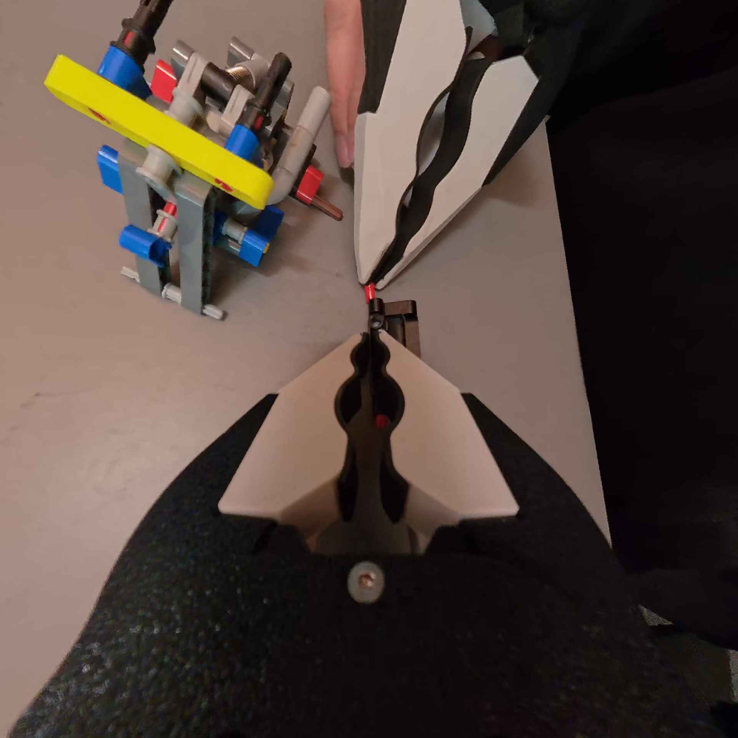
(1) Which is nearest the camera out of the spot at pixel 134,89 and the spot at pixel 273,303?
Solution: The spot at pixel 134,89.
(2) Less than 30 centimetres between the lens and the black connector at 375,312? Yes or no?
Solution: Yes.
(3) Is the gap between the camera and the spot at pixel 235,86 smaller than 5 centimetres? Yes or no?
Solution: No.
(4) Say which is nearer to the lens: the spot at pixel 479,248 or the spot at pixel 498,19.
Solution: The spot at pixel 498,19.
